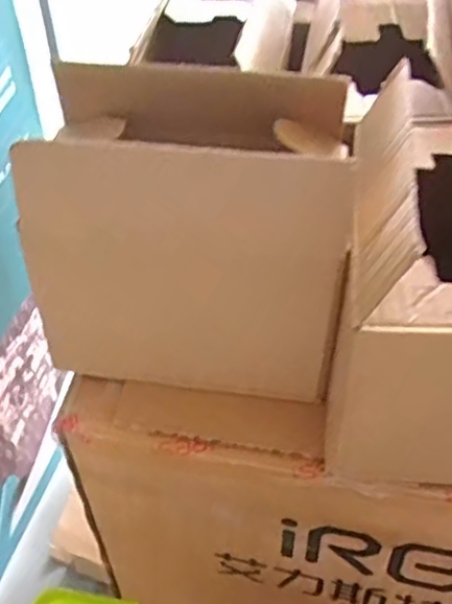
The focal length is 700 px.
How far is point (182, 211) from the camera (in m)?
0.479
